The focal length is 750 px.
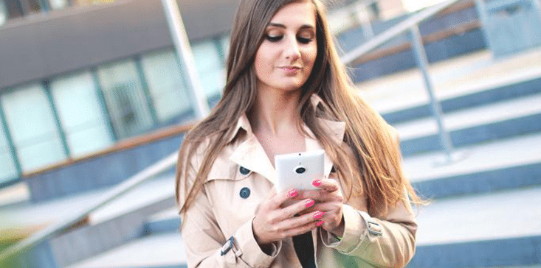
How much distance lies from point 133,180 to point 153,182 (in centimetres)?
362

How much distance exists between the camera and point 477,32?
1147 centimetres

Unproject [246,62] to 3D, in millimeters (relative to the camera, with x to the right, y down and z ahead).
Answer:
(-71, -208, 2186)

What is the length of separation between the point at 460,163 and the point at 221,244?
3187 millimetres

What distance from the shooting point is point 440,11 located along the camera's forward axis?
17.8 ft

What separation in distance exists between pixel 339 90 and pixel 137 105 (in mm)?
17724

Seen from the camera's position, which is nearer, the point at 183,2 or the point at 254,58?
the point at 254,58

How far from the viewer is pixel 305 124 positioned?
2247mm

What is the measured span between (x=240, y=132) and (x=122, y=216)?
4648 millimetres

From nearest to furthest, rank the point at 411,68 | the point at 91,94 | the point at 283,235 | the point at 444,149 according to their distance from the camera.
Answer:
the point at 283,235, the point at 444,149, the point at 411,68, the point at 91,94

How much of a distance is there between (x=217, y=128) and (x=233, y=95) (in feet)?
0.37

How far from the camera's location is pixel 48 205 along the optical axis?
10072 mm

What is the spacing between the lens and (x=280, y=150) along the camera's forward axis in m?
2.22

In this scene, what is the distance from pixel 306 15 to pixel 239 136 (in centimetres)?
41

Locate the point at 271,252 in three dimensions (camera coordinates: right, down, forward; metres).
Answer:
(0.00, 0.32, 2.02)

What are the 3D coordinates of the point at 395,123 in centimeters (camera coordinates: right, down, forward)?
(112, -10, 671)

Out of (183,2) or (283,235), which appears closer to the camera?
(283,235)

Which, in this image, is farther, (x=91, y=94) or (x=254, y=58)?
(x=91, y=94)

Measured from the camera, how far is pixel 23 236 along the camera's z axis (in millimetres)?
1227

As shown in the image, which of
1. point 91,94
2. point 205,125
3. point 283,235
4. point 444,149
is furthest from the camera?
point 91,94

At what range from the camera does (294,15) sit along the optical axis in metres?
2.11

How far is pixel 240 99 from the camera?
2269 mm

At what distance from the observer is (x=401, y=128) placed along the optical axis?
21.1 feet
